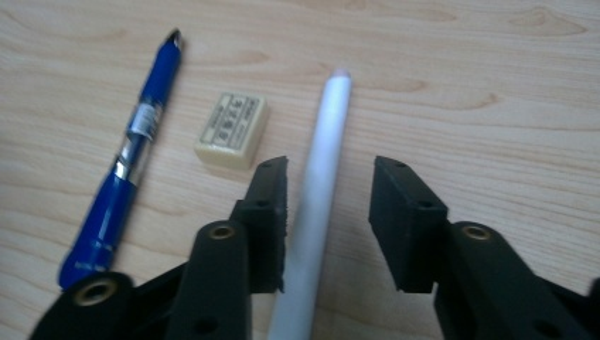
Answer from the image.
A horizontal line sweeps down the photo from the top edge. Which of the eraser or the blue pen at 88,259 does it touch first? the eraser
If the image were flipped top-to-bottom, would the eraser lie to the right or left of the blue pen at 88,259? right
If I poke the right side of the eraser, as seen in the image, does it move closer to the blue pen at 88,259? yes
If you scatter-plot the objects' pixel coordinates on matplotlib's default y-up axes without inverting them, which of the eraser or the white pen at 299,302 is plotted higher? the white pen
